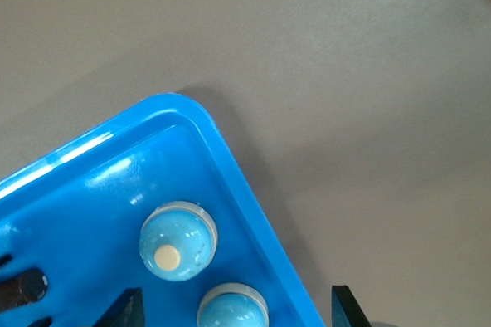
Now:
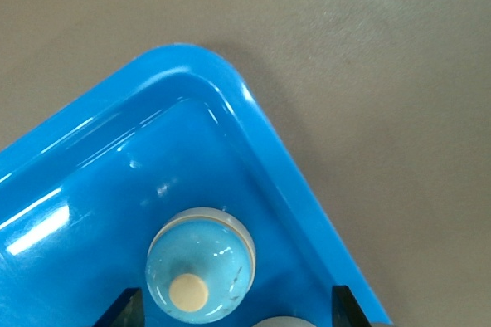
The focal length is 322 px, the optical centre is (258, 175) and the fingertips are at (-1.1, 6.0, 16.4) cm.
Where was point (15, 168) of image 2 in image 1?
[47, 171]
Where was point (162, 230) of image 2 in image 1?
[152, 215]
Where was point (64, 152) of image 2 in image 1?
[84, 160]
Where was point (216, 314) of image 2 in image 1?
[185, 275]
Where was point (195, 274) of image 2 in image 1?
[172, 245]
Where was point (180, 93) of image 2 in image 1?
[171, 122]
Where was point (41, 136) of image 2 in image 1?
[69, 150]
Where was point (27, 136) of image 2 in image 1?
[58, 150]
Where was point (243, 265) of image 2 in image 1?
[206, 243]
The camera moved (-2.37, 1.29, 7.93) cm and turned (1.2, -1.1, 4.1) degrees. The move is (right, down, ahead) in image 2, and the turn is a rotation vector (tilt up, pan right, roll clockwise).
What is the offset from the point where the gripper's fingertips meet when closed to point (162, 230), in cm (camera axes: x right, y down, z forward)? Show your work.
Match in image 1: (152, 215)
Lens distortion: small
Corrected for the turn = (152, 215) rotated by (-1.2, 1.1, -4.1) degrees = (162, 229)
Disparity in y = 229 - 230 = -1 px, too small to triangulate
Depth by eye ~ 18.7 cm
Right of the camera = (x - centre x) * depth / focal length = (162 - 258) * 18.7 / 322 = -5.6 cm
Down from the camera = (y - centre y) * depth / focal length = (230 - 175) * 18.7 / 322 = 3.2 cm
Offset = (right, down, depth) - fingertips = (-5.6, 3.2, 18.7) - (-1.1, 6.0, 16.4) = (-4.5, -2.8, 2.3) cm
Between the fingers? no
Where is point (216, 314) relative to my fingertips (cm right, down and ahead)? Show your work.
Match in image 1: (185, 275)
Lens distortion: small
Corrected for the turn = (185, 275) rotated by (-1.2, 1.1, -4.1) degrees = (199, 287)
Disparity in y = 287 - 314 = -27 px
Pixels from centre = 287 - 175 = 112 px
Depth = (focal length * move down - pixels from centre * move ahead) / disparity = (322 * 1.29 - 112 * 7.93) / (-27) = (415.38 - 888.16) / (-27) = -472.78 / (-27) = 17.5 cm
Right of the camera = (x - centre x) * depth / focal length = (216 - 258) * 17.5 / 322 = -2.3 cm
Down from the camera = (y - centre y) * depth / focal length = (314 - 175) * 17.5 / 322 = 7.6 cm
Offset = (right, down, depth) - fingertips = (-2.3, 7.6, 17.5) - (-1.1, 6.0, 16.4) = (-1.2, 1.6, 1.1) cm
Between the fingers? maybe
